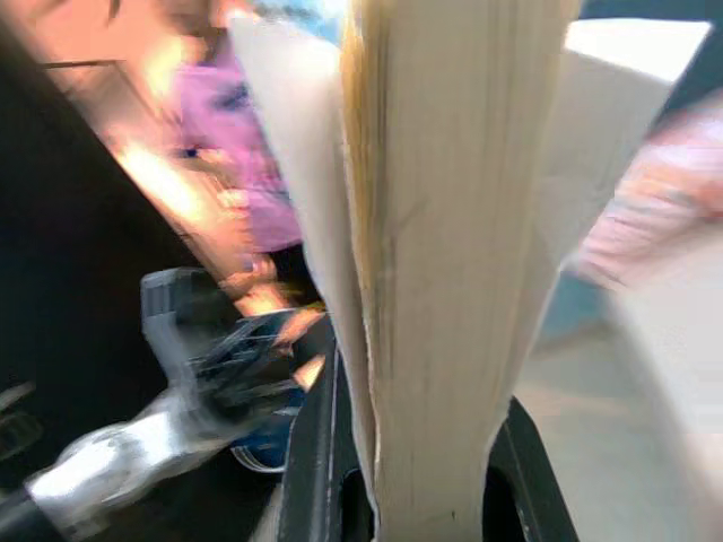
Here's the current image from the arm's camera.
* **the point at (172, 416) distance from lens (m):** 0.318
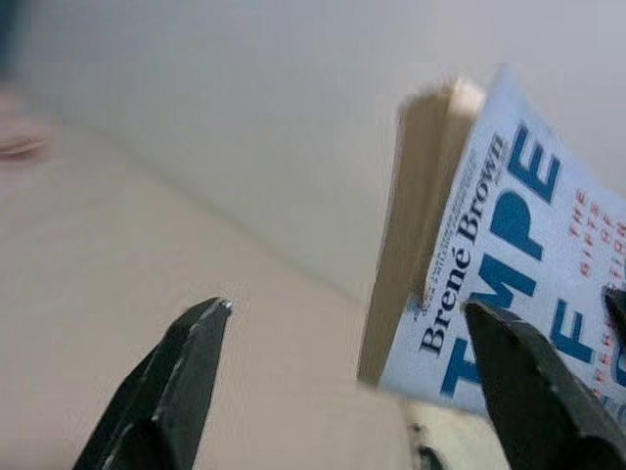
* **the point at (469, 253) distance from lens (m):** 0.152
